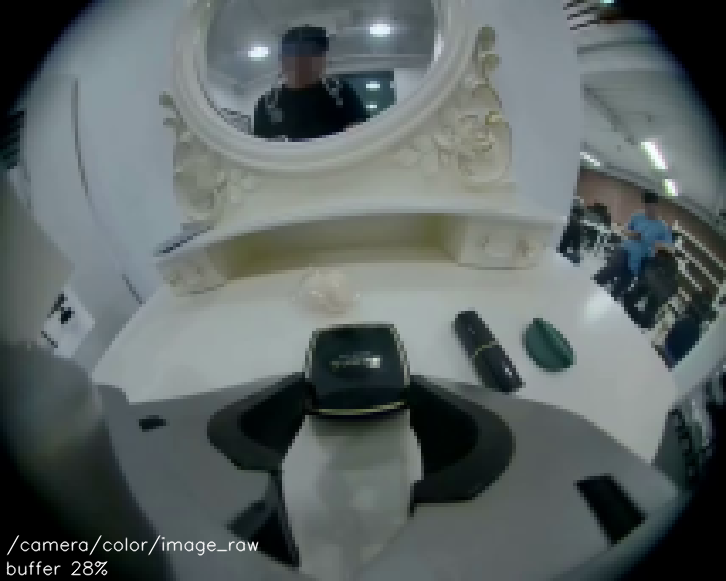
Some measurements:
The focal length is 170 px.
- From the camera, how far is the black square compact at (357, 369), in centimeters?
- About 10.6 cm.
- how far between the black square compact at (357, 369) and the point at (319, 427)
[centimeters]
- It's about 4.7 cm.
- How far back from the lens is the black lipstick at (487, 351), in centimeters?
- Roughly 10.4 cm.
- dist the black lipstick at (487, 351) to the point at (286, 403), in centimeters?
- Roughly 13.1 cm in a straight line.
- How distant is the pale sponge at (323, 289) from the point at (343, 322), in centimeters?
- Roughly 3.8 cm in a straight line.
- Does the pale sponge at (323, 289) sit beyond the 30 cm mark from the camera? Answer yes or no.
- no
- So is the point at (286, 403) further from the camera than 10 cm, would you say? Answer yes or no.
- no
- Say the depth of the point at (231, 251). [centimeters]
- The depth is 26.2 cm.
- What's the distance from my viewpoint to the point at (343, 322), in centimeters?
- The point at (343, 322) sits about 16.7 cm away.
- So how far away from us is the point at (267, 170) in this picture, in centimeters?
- About 22.9 cm from the camera.
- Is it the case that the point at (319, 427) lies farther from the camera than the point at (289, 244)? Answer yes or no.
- no
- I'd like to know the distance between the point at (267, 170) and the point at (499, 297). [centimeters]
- They're about 38.6 cm apart.
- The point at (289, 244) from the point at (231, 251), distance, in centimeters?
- Best guess: 10.8 cm.
